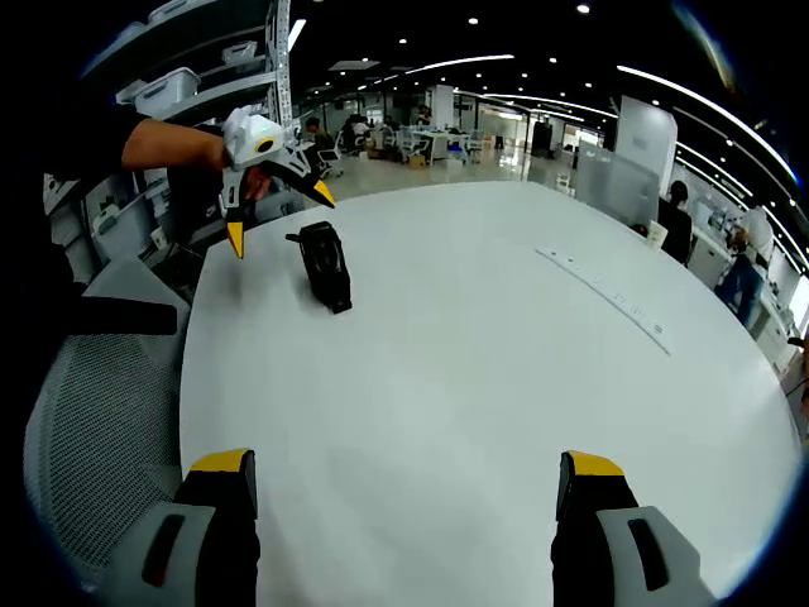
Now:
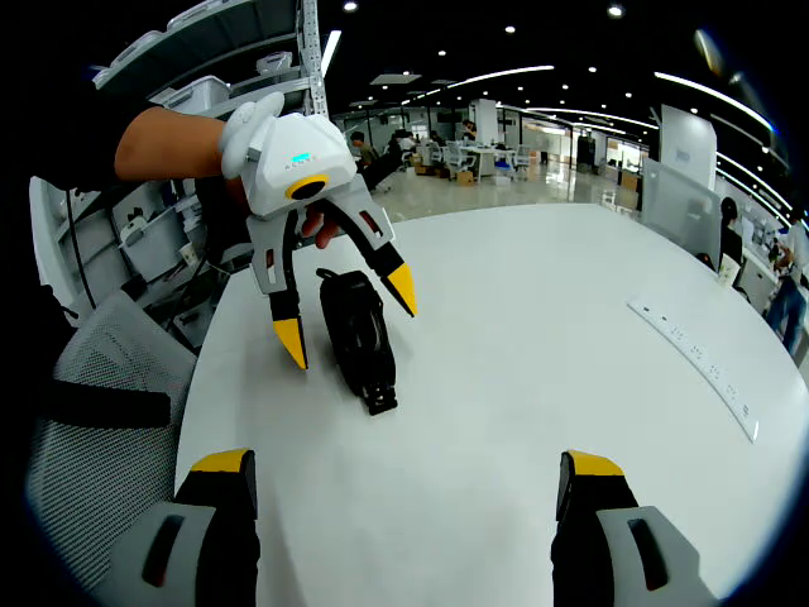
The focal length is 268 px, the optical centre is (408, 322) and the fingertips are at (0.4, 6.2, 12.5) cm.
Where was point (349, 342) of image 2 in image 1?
[320, 261]
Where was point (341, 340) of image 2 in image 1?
[317, 264]
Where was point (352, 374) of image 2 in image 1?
[323, 289]
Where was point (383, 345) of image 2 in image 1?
[343, 268]
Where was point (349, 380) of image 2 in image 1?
[318, 295]
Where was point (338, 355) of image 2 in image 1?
[311, 277]
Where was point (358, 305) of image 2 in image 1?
[329, 239]
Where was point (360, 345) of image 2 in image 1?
[329, 263]
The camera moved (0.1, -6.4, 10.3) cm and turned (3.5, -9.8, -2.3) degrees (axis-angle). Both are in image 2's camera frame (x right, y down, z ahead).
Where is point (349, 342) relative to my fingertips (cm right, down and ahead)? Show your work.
Match in image 1: (320, 261)
Lens distortion: small
Without the rotation = (320, 261) rotated by (-3.5, 9.8, 2.3) degrees = (371, 278)
Shift in y = 278 - 342 = -64 px
Pixels from centre = 278 - 322 = -44 px
Depth = (focal length * move down - pixels from centre * move ahead) / shift = (268 * (-6.4) - (-44) * 10.3) / (-64) = (-1715.2 - (-453.2)) / (-64) = -1262 / (-64) = 19.7 cm
Right of the camera = (x - centre x) * depth / focal length = (349 - 408) * 19.7 / 268 = -4.3 cm
Down from the camera = (y - centre y) * depth / focal length = (342 - 322) * 19.7 / 268 = 1.5 cm
Offset = (right, down, depth) - fingertips = (-4.3, 1.5, 19.7) - (0.4, 6.2, 12.5) = (-4.7, -4.7, 7.2) cm
Between the fingers? no
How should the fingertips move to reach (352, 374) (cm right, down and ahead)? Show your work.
Match in image 1: (323, 289)
Lens distortion: small
Without the rotation = (323, 289) rotated by (-3.5, 9.8, 2.3) degrees = (373, 304)
Shift in y = 304 - 374 = -70 px
Pixels from centre = 304 - 322 = -18 px
Depth = (focal length * move down - pixels from centre * move ahead) / shift = (268 * (-6.4) - (-18) * 10.3) / (-70) = (-1715.2 - (-185.4)) / (-70) = -1529.8 / (-70) = 21.9 cm
Right of the camera ≈ -4.8 cm
Down from the camera ≈ 4.5 cm
Offset = (right, down, depth) - fingertips = (-4.8, 4.5, 21.9) - (0.4, 6.2, 12.5) = (-5.2, -1.7, 9.4) cm
Between the fingers? no
